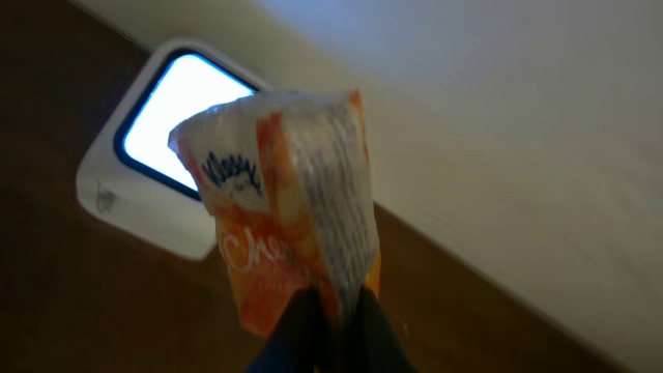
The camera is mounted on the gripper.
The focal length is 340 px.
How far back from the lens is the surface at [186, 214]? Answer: 8.2 in
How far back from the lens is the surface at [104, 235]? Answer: 9.2 in
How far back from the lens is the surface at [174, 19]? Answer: 10.3 in
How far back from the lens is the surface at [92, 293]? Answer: 8.6 in
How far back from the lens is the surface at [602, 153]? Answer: 8.5 in
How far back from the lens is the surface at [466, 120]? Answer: 9.3 in
